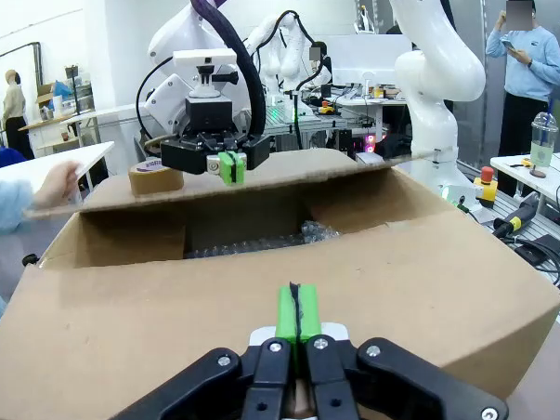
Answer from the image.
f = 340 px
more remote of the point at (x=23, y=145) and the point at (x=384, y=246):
The point at (x=23, y=145).
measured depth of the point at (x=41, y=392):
0.114 m.
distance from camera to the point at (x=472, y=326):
0.148 m.
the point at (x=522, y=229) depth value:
0.679 m.
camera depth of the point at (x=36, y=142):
3.299 m.
